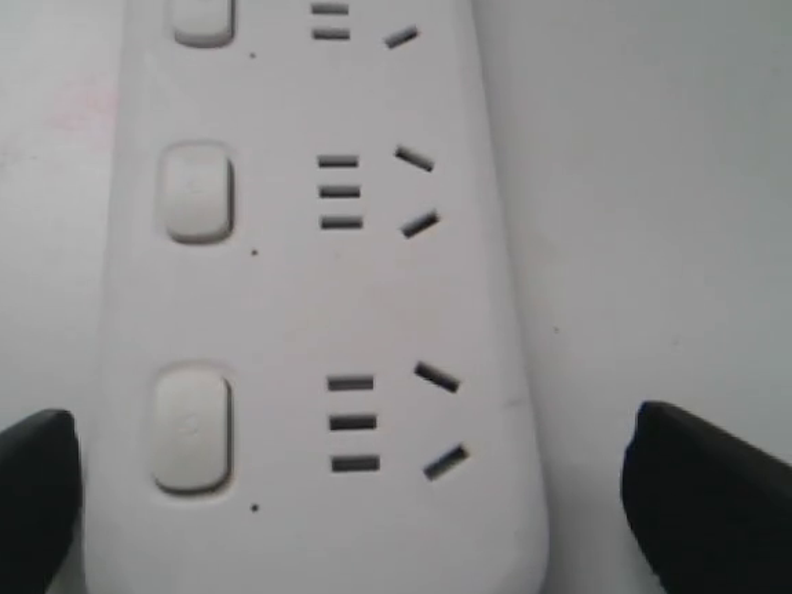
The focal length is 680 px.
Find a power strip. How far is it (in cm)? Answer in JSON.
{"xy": [316, 469], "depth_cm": 10.0}
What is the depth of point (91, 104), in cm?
15.3
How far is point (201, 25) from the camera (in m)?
0.126
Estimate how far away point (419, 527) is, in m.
0.098
